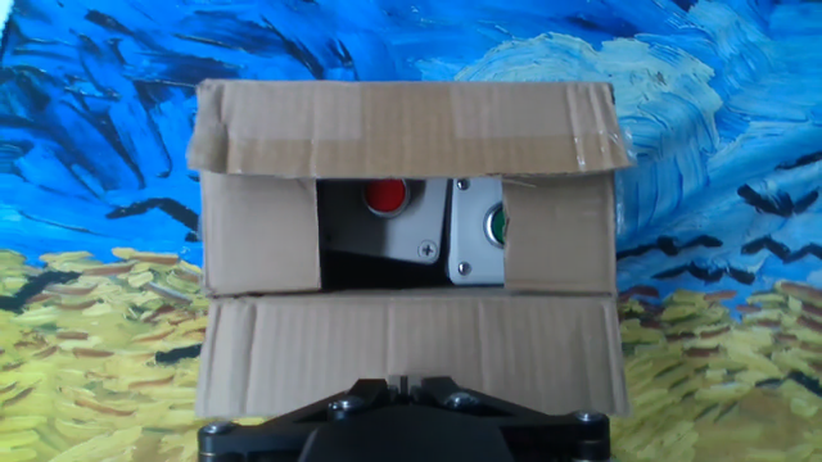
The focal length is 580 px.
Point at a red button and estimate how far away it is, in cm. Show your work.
Pixel: (387, 191)
Opposite edges: (365, 198), (407, 198)
Apparent span = 407 - 365 = 42 px
Actual span ≈ 2.5 cm
Depth = focal length · actual span / apparent span = 580 · 2.5 / 42 = 34.5 cm
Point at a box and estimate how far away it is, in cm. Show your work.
Pixel: (520, 338)
Opposite edges: (204, 248), (613, 248)
Apparent span = 613 - 204 = 409 px
Actual span ≈ 20.2 cm
Depth = focal length · actual span / apparent span = 580 · 20.2 / 409 = 28.6 cm
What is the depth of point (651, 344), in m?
0.429
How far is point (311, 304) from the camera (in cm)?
27.9
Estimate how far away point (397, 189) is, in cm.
33.5
